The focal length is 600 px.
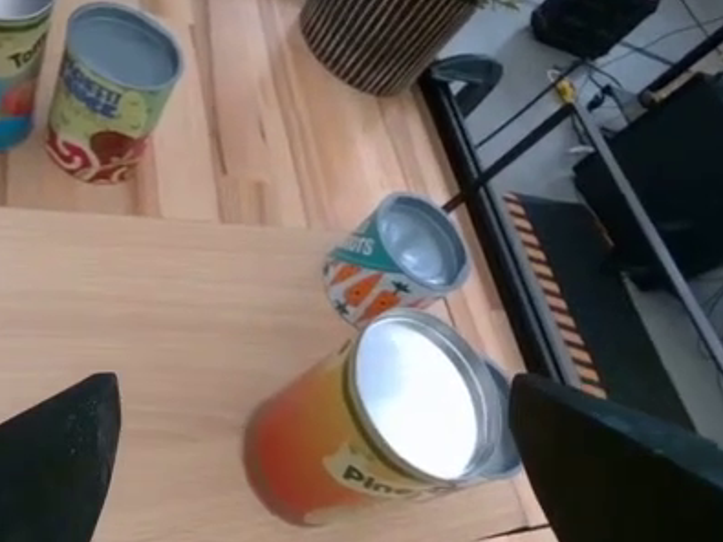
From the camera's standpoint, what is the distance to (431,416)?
0.223 m

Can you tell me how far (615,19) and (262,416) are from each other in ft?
10.671

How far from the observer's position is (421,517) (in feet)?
1.033

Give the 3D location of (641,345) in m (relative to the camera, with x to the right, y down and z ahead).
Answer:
(0.936, 0.255, 2.170)

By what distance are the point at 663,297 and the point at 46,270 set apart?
8.214ft

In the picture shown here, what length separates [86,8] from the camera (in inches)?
12.03

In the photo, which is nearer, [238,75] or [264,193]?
[264,193]

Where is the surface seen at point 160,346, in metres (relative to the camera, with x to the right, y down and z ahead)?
(-0.098, 0.037, 0.278)

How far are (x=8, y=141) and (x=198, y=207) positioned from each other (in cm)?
12.2

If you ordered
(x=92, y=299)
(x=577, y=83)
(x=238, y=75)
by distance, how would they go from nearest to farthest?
(x=92, y=299), (x=238, y=75), (x=577, y=83)

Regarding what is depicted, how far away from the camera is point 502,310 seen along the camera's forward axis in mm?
518

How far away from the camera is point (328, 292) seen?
354 mm

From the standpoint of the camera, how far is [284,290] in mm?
339

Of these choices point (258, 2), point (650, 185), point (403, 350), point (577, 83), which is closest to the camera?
point (403, 350)

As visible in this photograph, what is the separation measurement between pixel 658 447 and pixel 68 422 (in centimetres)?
7.8

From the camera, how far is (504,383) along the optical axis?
0.315 meters

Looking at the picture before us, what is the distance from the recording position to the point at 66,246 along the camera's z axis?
27.5 centimetres

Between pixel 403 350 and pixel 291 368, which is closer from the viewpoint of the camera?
pixel 403 350

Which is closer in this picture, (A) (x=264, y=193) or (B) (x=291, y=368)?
(B) (x=291, y=368)

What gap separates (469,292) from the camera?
1.659 ft

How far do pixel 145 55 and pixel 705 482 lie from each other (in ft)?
1.077

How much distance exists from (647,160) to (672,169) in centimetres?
9.9

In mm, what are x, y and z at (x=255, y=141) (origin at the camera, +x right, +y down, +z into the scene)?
(-82, -98, 451)
